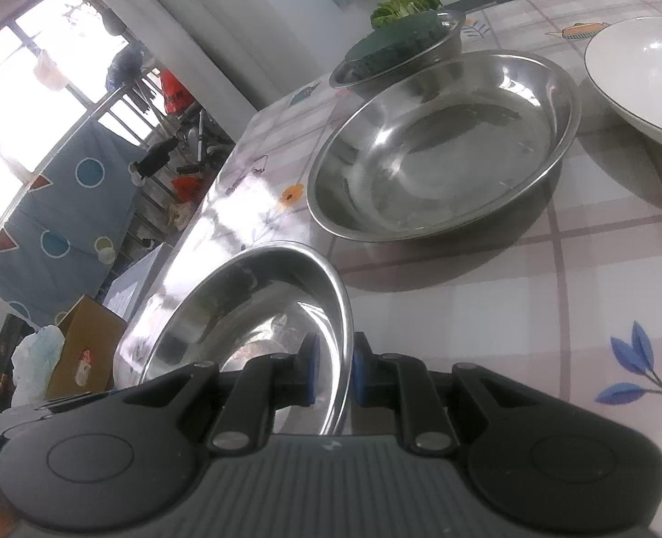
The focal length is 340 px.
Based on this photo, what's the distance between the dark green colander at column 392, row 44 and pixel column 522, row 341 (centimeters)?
That's roughly 28.5 centimeters.

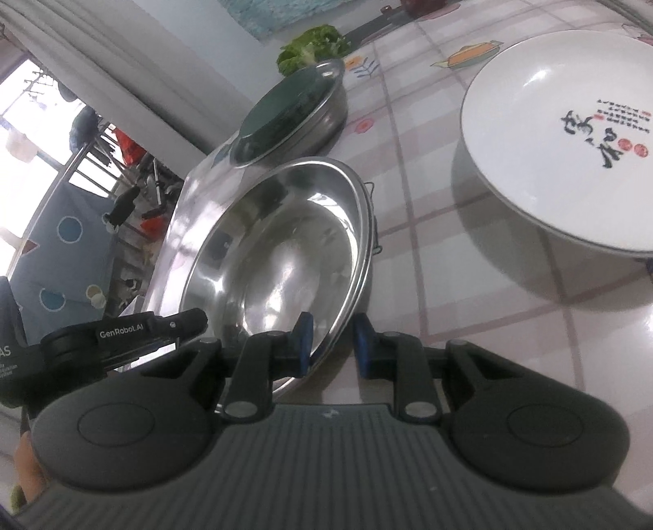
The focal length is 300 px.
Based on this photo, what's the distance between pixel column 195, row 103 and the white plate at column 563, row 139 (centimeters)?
That's roughly 188.0 centimeters.

